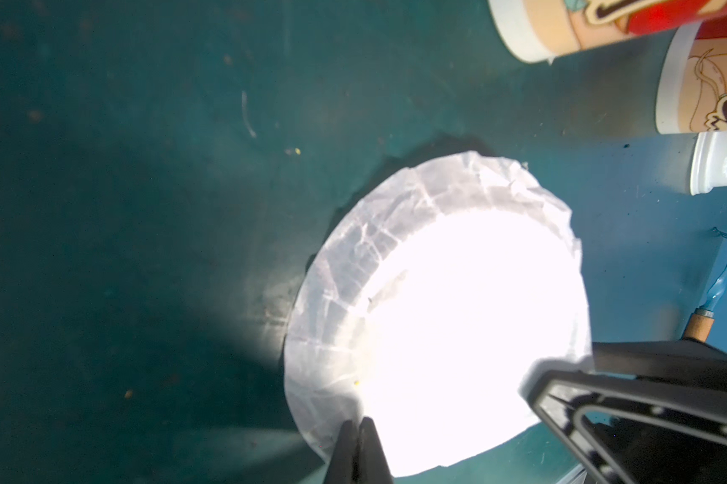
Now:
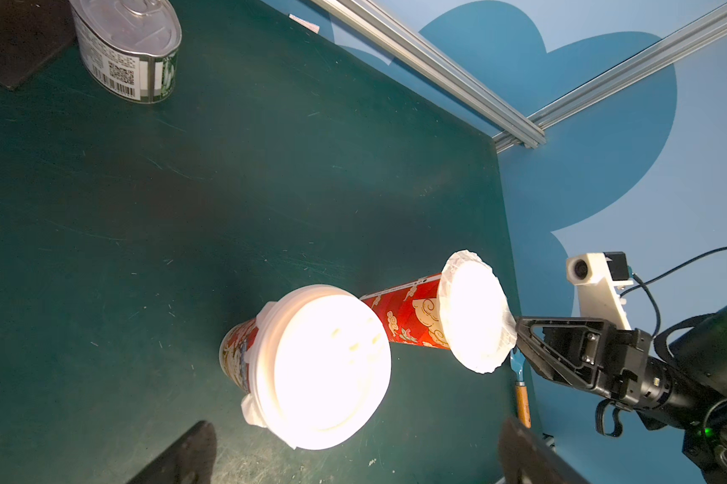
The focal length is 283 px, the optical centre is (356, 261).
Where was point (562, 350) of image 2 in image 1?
moved
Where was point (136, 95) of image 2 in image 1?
out of view
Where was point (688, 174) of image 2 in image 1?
out of view
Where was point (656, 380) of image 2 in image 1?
moved
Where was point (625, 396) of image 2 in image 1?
moved
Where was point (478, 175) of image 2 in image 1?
out of view
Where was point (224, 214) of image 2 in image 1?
out of view
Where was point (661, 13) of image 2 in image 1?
out of view
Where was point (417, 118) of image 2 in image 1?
out of view
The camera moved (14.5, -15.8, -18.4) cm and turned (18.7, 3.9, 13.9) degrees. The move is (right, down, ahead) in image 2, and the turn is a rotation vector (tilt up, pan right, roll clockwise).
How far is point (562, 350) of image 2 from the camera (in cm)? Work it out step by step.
Match in image 1: it moved, so can't triangulate
Depth ≈ 28.3 cm
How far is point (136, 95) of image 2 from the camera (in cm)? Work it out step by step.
Match in image 1: out of view, so can't triangulate
Depth ≈ 26.5 cm
